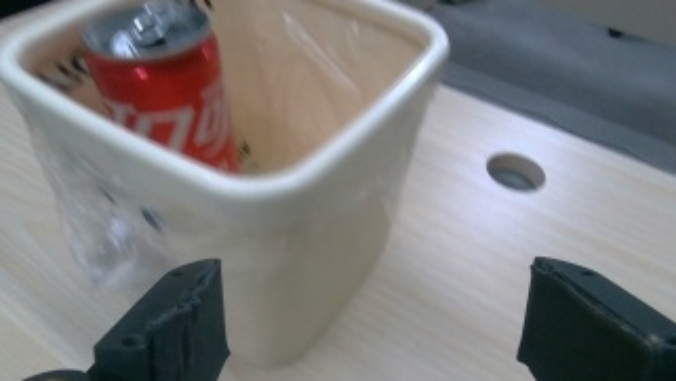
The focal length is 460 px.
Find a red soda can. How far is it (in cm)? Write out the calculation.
Location: (150, 57)
Edges: (103, 103), (220, 82)
Size in pixels = sqrt((220 - 103)**2 + (103 - 82)**2) = 119 px
True size ~ 5.0 cm
Distance from the camera = focal length * true size / size in pixels = 460 * 5.0 / 119 = 19.3 cm
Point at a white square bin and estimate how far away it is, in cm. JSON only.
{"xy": [333, 62], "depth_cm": 27.3}
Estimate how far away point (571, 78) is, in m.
1.73
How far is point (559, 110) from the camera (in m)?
1.59
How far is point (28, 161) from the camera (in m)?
0.36
